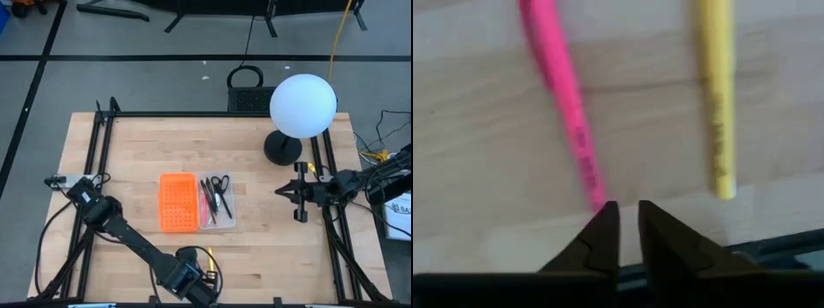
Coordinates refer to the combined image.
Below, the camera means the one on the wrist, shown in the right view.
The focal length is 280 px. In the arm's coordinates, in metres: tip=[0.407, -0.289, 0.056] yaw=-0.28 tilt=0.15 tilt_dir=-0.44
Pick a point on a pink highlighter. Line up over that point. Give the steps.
Pink highlighter: pixel (563, 104)
Spot straight below the gripper: (604, 160)
Error right in the picture ≈ -0.022 m
Error up in the picture ≈ 0.032 m
Picture right, in the arm's axes = (cos(yaw), sin(yaw)) = (cos(-0.28), sin(-0.28)) = (0.961, -0.276)
Picture up, in the arm's axes = (-sin(yaw), cos(yaw)) = (0.276, 0.961)
Move = error right × picture right + error up × picture up = -0.022 × (0.961, -0.276) + 0.032 × (0.276, 0.961) = (-0.012, 0.037) m
Goal = tip + move = (0.407, -0.289) + (-0.012, 0.037) = (0.395, -0.252) m
Distance to move = √((-0.012)² + 0.037²) = 0.039 m
Lined up before the move (within 0.02 m)? 0.039 ≥ 0.02, so no
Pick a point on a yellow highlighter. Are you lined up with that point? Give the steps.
Yellow highlighter: pixel (716, 96)
Spot straight below the gripper: (604, 160)
Error right in the picture ≈ 0.057 m
Error up in the picture ≈ 0.035 m
Picture right, in the arm's axes = (cos(yaw), sin(yaw)) = (cos(-0.28), sin(-0.28)) = (0.961, -0.276)
Picture up, in the arm's axes = (-sin(yaw), cos(yaw)) = (0.276, 0.961)
Move = error right × picture right + error up × picture up = 0.057 × (0.961, -0.276) + 0.035 × (0.276, 0.961) = (0.064, 0.018) m
Goal = tip + move = (0.407, -0.289) + (0.064, 0.018) = (0.471, -0.271) m
Distance to move = √(0.064² + 0.018²) = 0.066 m
Lined up (within 0.02 m)? 0.066 ≥ 0.02, so no
